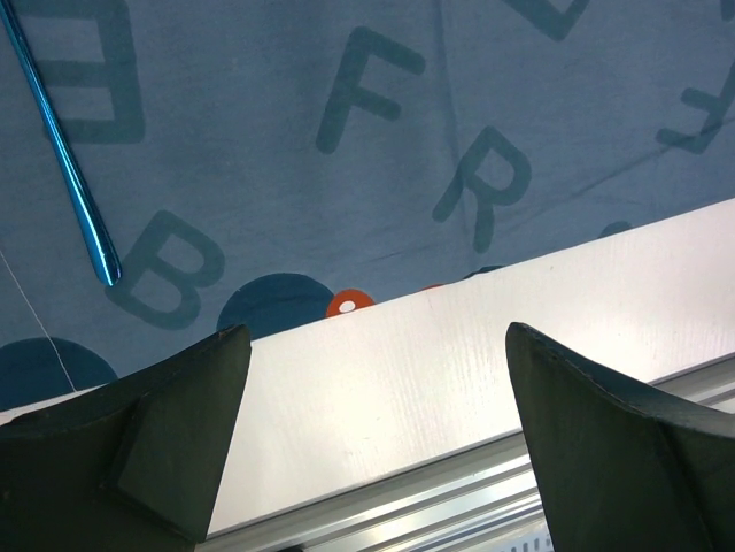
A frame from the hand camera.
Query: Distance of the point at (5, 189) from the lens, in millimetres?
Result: Somewhere near 195 millimetres.
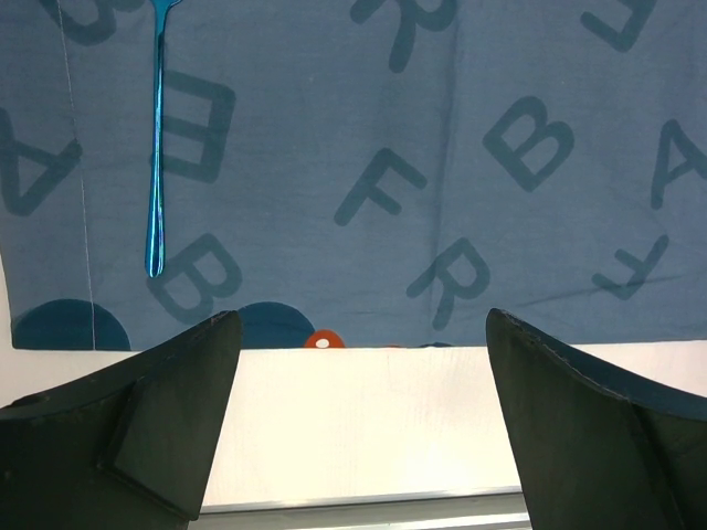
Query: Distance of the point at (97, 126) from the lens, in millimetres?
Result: Somewhere near 247 millimetres.
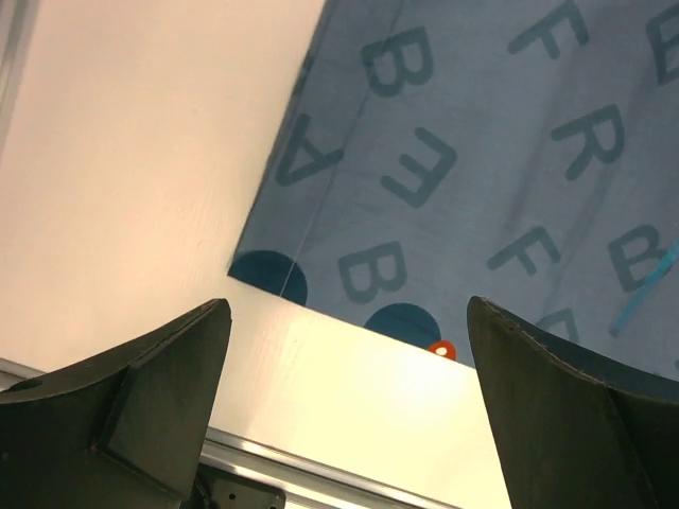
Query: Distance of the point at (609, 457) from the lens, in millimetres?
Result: Somewhere near 68 millimetres.
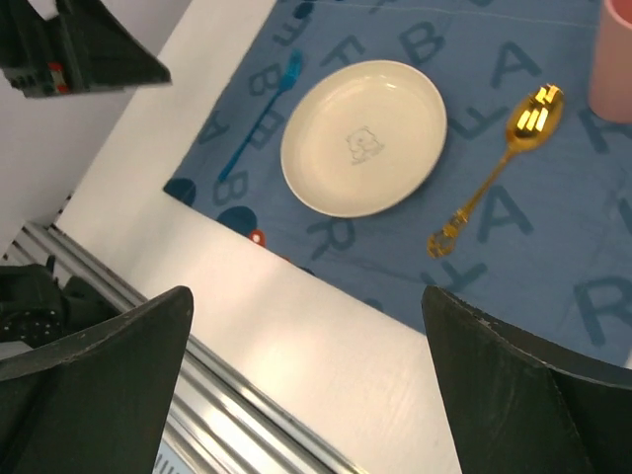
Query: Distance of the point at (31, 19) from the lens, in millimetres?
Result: Somewhere near 268 millimetres.
